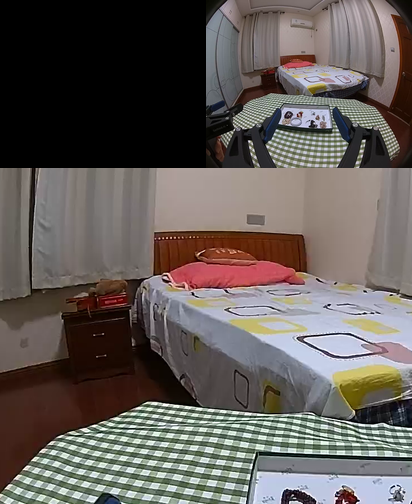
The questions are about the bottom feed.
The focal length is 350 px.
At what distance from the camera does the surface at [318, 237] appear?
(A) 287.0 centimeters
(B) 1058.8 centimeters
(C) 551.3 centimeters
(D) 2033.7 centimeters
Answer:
(A)
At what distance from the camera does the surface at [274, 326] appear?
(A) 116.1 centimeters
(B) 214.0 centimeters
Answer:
(A)
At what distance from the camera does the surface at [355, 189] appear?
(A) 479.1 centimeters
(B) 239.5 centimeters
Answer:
(B)
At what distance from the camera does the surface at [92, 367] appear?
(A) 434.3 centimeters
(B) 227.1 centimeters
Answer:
(B)
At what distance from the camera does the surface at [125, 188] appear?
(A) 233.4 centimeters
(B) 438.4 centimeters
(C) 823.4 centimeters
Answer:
(A)
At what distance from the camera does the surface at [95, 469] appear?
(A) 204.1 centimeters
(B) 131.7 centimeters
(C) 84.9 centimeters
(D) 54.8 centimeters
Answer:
(D)
